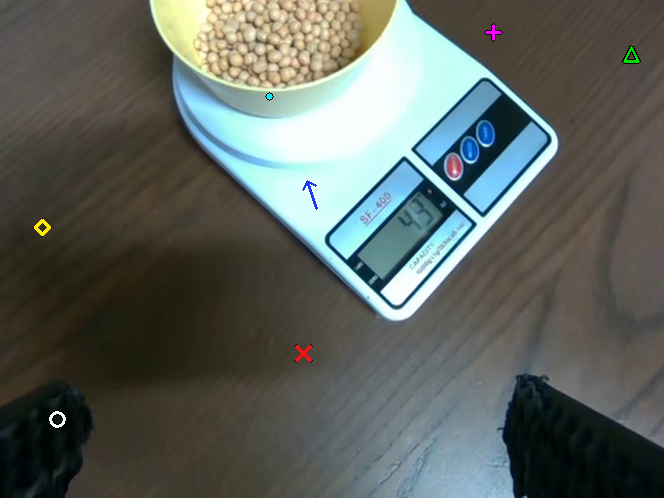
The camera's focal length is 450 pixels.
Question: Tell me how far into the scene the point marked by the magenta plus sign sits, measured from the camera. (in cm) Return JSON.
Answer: {"result_cm": 31.1}

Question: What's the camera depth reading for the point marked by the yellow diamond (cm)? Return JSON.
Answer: {"result_cm": 25.2}

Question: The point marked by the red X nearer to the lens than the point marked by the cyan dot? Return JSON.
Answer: {"result": false}

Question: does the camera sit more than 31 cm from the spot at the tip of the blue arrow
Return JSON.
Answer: {"result": false}

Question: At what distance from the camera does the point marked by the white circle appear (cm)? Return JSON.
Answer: {"result_cm": 8.5}

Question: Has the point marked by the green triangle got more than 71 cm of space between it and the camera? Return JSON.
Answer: {"result": false}

